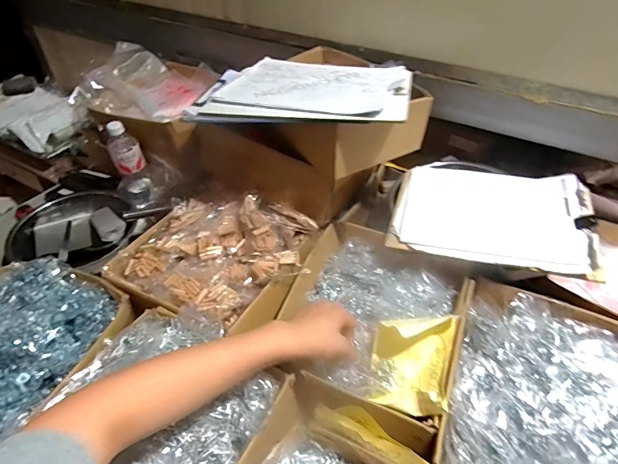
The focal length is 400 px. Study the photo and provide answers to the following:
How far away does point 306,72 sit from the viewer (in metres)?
0.739

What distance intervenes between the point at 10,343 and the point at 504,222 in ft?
2.581

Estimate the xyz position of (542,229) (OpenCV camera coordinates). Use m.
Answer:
(0.387, -0.003, 0.655)

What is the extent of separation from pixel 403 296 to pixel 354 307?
84 millimetres

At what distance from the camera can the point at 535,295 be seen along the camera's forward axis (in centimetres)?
63.1

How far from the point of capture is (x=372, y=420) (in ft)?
1.635

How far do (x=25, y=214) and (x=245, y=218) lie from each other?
522 millimetres

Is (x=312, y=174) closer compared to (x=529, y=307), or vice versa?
(x=529, y=307)

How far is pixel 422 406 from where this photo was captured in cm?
49.6

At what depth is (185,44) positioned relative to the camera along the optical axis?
0.998 metres

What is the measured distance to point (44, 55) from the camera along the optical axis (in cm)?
126.5

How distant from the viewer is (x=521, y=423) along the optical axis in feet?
1.729

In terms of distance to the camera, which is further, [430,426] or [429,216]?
[429,216]

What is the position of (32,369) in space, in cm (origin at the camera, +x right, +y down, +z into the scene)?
(-38.5, 19.2, 55.2)

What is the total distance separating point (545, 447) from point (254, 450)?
0.368m

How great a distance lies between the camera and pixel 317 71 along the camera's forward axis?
74.2 centimetres

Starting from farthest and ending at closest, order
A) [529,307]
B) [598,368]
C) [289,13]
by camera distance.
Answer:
[289,13] > [529,307] > [598,368]

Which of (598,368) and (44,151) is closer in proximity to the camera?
(598,368)

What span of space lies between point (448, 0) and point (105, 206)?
0.760 metres

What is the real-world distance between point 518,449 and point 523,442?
12mm

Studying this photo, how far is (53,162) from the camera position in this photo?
44.64 inches

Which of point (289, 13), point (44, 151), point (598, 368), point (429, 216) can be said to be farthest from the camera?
point (44, 151)

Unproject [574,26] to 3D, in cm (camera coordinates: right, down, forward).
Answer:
(41.2, -31.9, 61.6)
